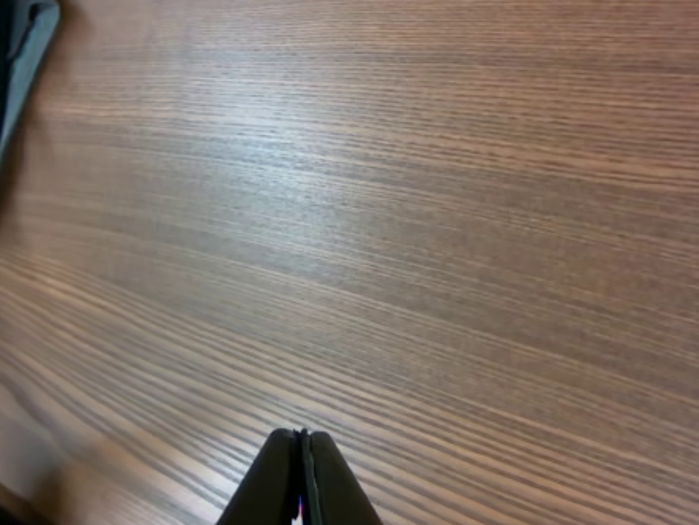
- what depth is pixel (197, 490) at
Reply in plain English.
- 33.9 centimetres or so.
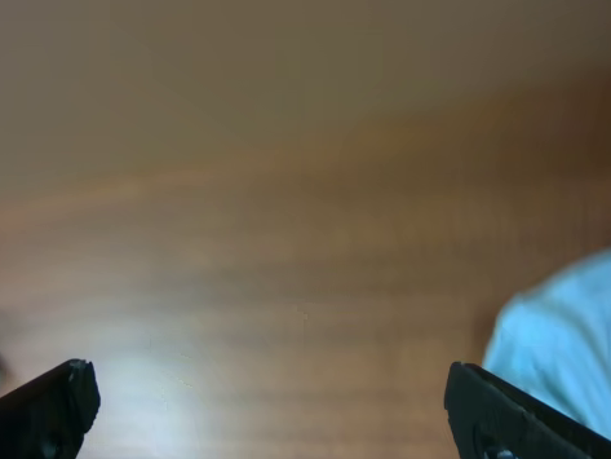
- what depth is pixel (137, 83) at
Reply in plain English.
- 46.8 centimetres or so.
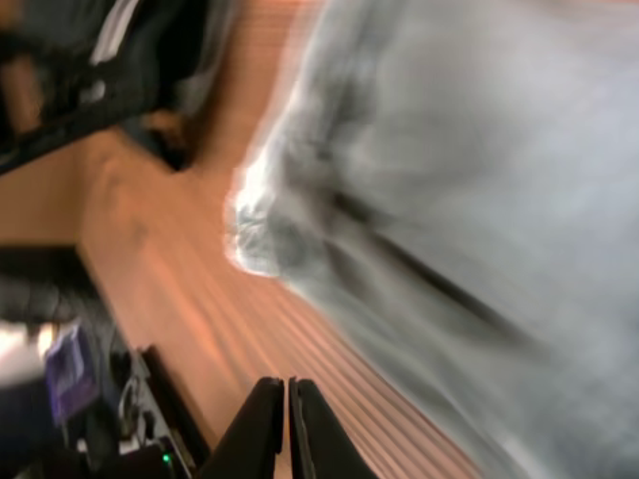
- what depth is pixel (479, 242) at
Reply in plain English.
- 17.5 centimetres or so.
